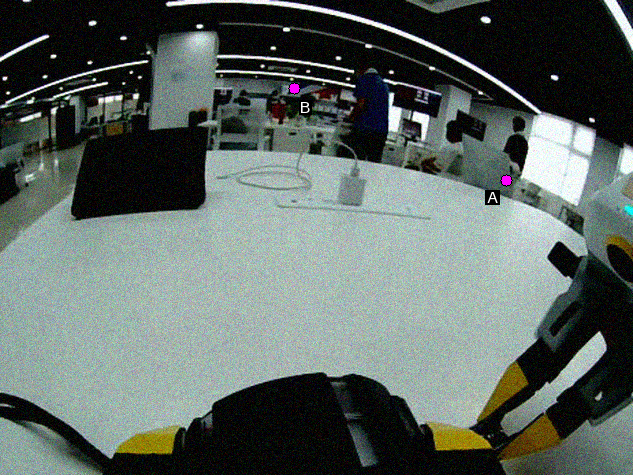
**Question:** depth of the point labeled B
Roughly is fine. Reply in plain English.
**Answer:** Looks like 5621 millimetres.

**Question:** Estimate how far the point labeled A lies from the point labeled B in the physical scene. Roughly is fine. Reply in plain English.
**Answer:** ~5198 millimetres

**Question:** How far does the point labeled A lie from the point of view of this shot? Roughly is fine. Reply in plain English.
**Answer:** Roughly 1540 millimetres from the viewpoint.

